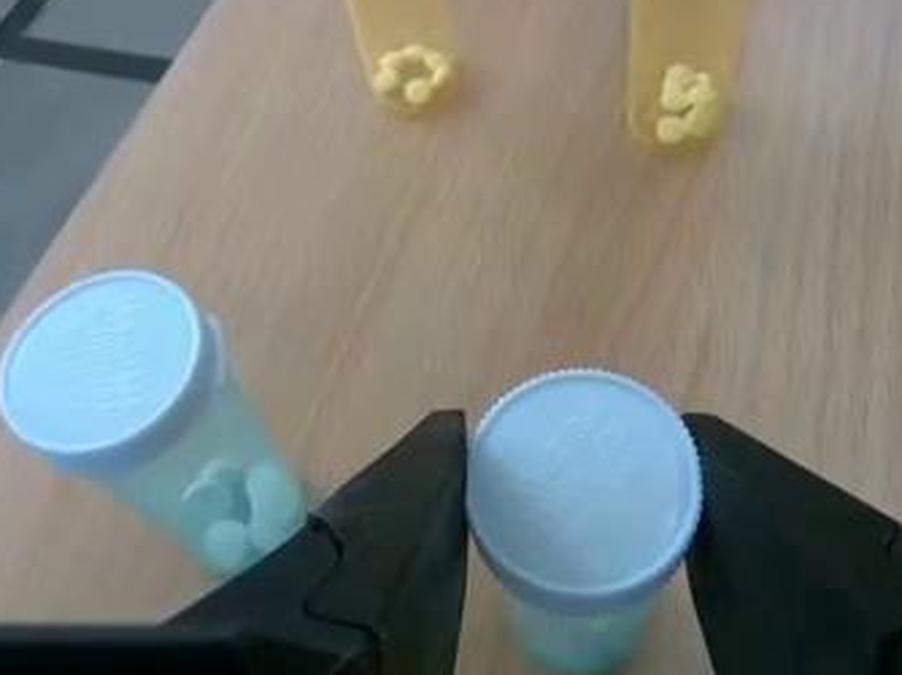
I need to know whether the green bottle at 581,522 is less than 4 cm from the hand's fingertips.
Yes.
